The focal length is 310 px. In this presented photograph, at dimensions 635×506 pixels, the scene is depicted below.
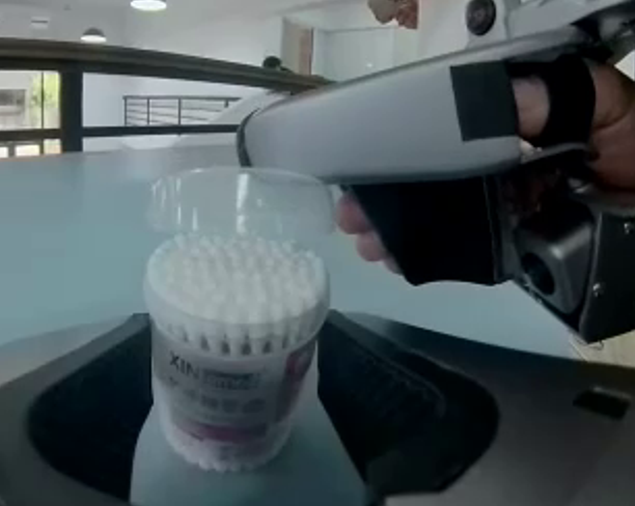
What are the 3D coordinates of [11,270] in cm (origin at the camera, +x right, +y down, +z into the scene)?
(-24.1, 3.3, 18.5)

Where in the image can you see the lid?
(239, 204)

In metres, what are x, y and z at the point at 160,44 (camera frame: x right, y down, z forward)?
(-2.842, -3.869, 4.469)

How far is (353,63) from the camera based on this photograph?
4.76 m

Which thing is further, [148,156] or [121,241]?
[148,156]

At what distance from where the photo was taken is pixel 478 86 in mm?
70

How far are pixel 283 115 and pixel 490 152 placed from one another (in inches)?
2.19

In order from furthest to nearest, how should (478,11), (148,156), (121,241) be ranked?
1. (148,156)
2. (121,241)
3. (478,11)

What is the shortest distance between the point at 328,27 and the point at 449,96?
18.798 ft

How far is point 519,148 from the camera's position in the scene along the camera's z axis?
0.07 metres

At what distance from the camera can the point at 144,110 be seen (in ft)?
16.24

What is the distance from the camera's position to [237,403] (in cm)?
9.2

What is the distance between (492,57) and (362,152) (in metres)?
0.04

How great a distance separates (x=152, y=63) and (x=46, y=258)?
76.3 cm

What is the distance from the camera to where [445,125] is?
0.07 meters

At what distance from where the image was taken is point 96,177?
1.411ft

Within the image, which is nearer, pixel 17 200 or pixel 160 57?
pixel 17 200

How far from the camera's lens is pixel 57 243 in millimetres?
236
